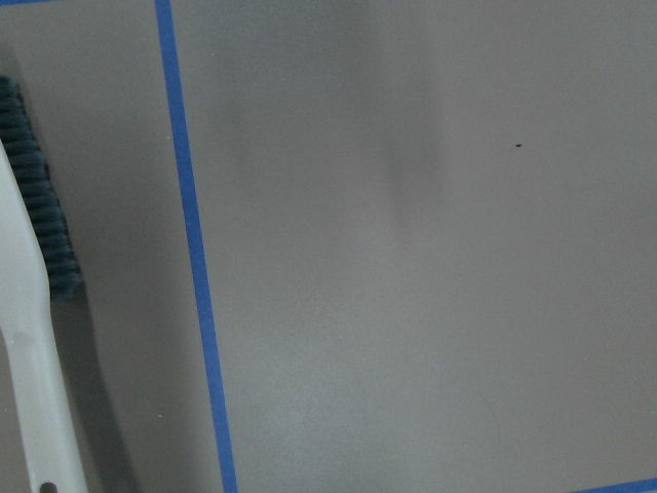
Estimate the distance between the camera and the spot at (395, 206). ~33.2cm
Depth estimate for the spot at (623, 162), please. ~34.1cm
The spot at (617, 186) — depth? ~34.2cm
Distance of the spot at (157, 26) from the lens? ~31.2cm
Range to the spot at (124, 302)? ~32.4cm
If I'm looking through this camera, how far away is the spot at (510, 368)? ~34.8cm
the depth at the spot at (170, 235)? ~32.3cm
